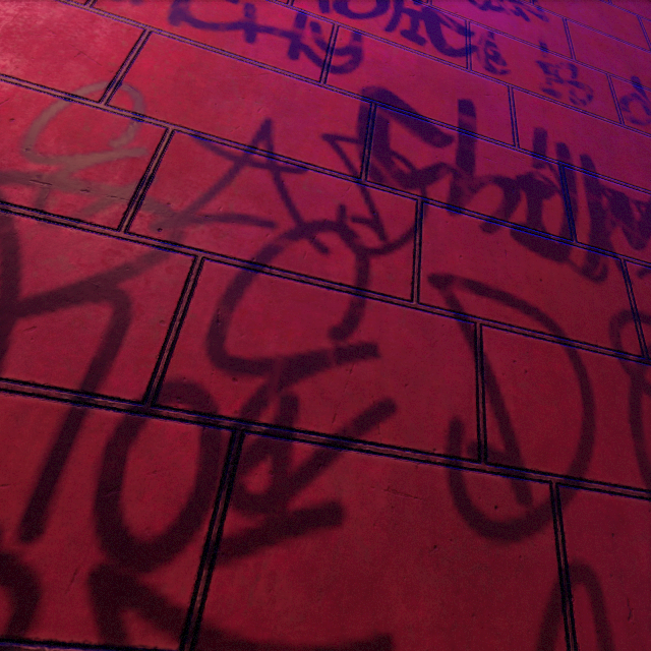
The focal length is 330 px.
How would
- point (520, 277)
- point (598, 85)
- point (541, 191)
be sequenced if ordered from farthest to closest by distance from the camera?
point (598, 85), point (541, 191), point (520, 277)

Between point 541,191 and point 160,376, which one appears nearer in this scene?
point 160,376

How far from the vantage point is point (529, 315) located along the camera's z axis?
126 cm

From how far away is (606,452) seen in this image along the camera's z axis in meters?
1.12

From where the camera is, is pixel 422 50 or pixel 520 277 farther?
pixel 422 50

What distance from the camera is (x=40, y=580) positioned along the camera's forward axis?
710 millimetres

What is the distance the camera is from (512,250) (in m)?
1.36

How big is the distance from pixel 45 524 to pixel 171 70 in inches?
62.6

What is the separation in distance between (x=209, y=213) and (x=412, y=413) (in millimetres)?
950

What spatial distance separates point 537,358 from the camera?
47.1 inches

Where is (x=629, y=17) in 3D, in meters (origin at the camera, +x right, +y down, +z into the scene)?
(2.34, -2.37, 2.50)

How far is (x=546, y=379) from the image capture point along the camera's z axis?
1.17 meters

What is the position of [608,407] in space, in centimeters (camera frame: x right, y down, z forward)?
(103, 30, 119)

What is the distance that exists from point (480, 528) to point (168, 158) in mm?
1574

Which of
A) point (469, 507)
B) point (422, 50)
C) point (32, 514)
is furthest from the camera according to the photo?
point (422, 50)

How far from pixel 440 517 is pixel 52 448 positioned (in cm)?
104

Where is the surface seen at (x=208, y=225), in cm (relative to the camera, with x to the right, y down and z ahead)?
(-40, -34, 110)

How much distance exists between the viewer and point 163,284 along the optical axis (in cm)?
100

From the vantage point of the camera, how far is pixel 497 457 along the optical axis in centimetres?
103

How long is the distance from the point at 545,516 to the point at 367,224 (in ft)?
3.70

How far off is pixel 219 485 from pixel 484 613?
2.57ft

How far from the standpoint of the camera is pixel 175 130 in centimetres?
121
